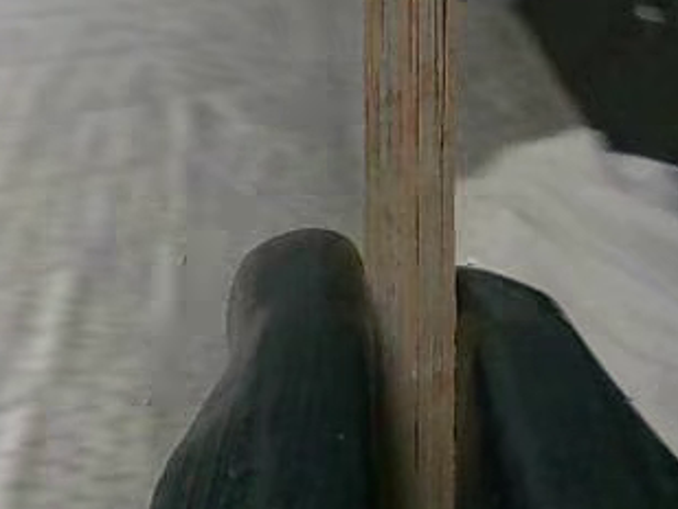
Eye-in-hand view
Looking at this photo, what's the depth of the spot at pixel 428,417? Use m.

0.078 m.

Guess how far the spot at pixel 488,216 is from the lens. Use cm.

68.7 cm.

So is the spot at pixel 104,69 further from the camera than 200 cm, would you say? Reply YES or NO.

NO.

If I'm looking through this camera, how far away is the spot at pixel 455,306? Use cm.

8.1 cm.

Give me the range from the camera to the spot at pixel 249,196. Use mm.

801 mm.

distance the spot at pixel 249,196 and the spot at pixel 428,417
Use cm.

73.1 cm.

